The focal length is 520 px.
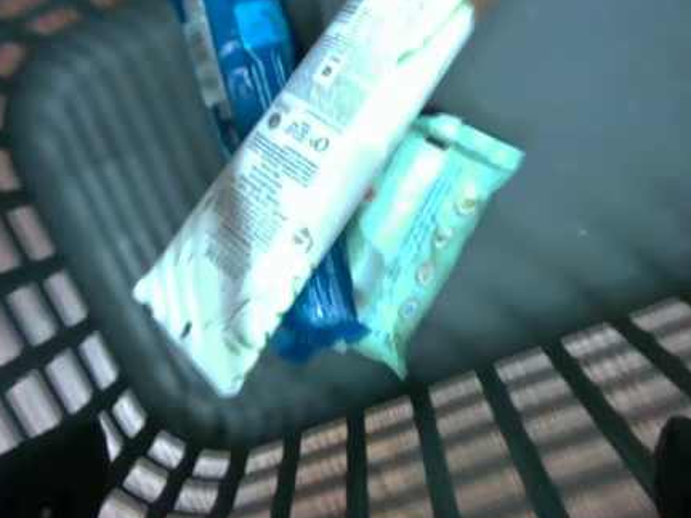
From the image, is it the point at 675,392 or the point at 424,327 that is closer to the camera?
the point at 675,392

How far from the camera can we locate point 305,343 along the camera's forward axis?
0.250 metres

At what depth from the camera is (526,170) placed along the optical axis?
0.868 ft

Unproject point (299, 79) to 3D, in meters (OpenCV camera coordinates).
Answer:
(-0.019, -0.074, 0.217)

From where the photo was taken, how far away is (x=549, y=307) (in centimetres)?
27.3

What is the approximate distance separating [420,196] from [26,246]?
187 millimetres

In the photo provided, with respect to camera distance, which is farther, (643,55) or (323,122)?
(643,55)

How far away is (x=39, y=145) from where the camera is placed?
0.274 metres

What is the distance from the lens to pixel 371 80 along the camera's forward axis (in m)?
0.207

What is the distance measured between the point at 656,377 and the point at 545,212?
0.097m

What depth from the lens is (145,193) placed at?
27.9cm

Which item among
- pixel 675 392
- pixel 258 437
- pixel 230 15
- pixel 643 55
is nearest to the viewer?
pixel 675 392

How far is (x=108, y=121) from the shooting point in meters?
0.273

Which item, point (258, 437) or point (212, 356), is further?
point (258, 437)

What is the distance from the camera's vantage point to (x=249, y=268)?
8.51 inches

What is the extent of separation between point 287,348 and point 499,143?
140mm

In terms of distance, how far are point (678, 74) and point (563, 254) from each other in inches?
4.13

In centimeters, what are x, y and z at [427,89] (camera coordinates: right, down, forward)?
(3.4, -7.0, 21.3)

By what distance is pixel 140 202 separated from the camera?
280 mm

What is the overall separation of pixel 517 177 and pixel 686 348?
0.368 feet

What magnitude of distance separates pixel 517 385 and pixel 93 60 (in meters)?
0.263

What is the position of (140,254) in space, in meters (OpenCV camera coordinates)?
(-0.109, -0.003, 0.285)

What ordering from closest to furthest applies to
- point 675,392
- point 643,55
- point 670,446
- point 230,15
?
point 670,446, point 675,392, point 230,15, point 643,55
